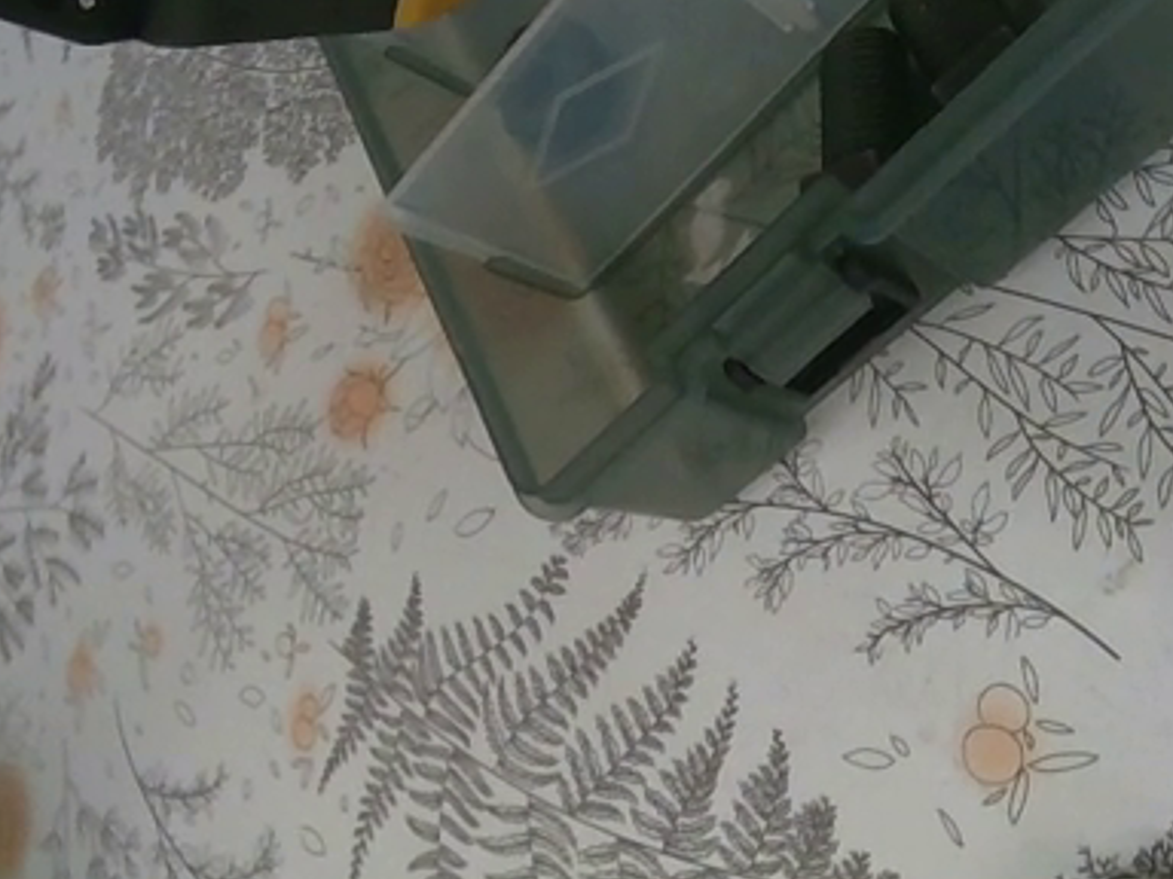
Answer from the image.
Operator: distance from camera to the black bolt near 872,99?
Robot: The distance from the camera to the black bolt near 872,99 is 19.8 cm.
